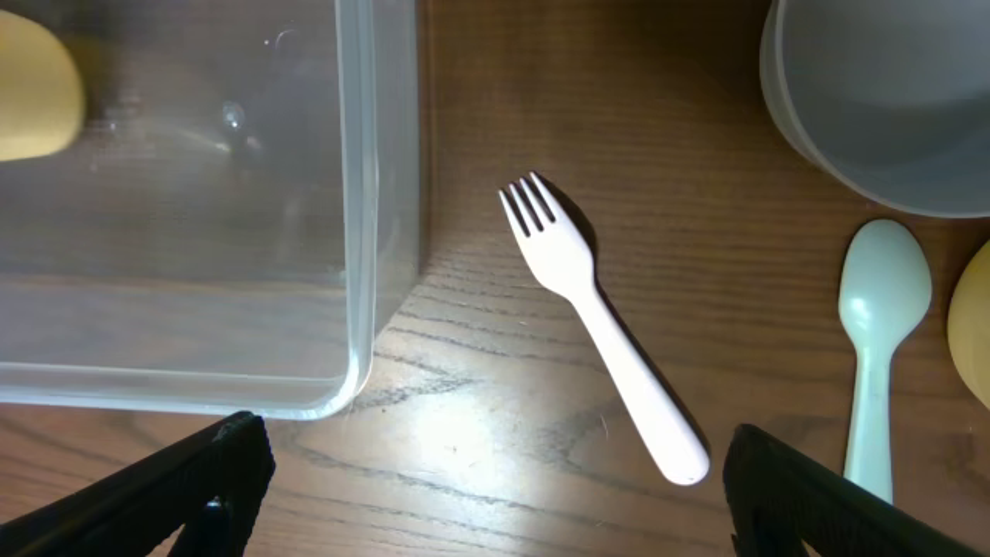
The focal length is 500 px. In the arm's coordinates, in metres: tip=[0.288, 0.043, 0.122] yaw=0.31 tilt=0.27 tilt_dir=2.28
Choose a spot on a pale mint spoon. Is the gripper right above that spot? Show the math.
Pale mint spoon: at (885, 291)
Going straight down, the gripper lands at: (524, 299)
Offset right in the picture ≈ 0.145 m
Offset up in the picture ≈ 0.009 m
Picture right, in the arm's axes = (cos(yaw), sin(yaw)) = (cos(0.31), sin(0.31)) = (0.952, 0.305)
Picture up, in the arm's axes = (-sin(yaw), cos(yaw)) = (-0.305, 0.952)
Move = offset right × picture right + offset up × picture up = 0.145 × (0.952, 0.305) + 0.009 × (-0.305, 0.952) = (0.135, 0.053) m
Target = tip + move = (0.288, 0.043) + (0.135, 0.053) = (0.423, 0.096) m
Length of the move = √(0.135² + 0.053²) = 0.145 m
Lined up (within 0.02 m)? 0.145 ≥ 0.02, so no
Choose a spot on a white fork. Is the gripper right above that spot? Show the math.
White fork: at (554, 248)
Going straight down, the gripper lands at: (524, 299)
Offset right in the picture ≈ 0.012 m
Offset up in the picture ≈ 0.024 m
Picture right, in the arm's axes = (cos(yaw), sin(yaw)) = (cos(0.31), sin(0.31)) = (0.952, 0.305)
Picture up, in the arm's axes = (-sin(yaw), cos(yaw)) = (-0.305, 0.952)
Move = offset right × picture right + offset up × picture up = 0.012 × (0.952, 0.305) + 0.024 × (-0.305, 0.952) = (0.004, 0.027) m
Target = tip + move = (0.288, 0.043) + (0.004, 0.027) = (0.292, 0.070) m
Length of the move = √(0.004² + 0.027²) = 0.027 m
Lined up (within 0.02 m)? 0.027 ≥ 0.02, so no
